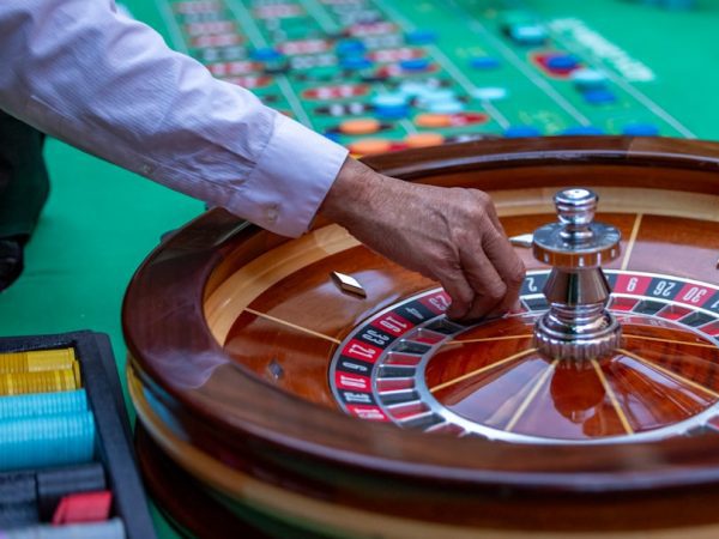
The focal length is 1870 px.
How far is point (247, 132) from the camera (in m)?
1.66
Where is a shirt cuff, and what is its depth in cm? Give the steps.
Pixel: (289, 179)
Endpoints: (258, 224), (319, 134)
Apparent span = sqrt((319 - 258)**2 + (224 - 134)**2) = 109 px
True span ~ 9.8 cm
Depth = focal length * true span / apparent span = 1870 * 9.8 / 109 = 168.1 cm
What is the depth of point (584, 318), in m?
1.68
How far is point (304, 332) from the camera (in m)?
1.73
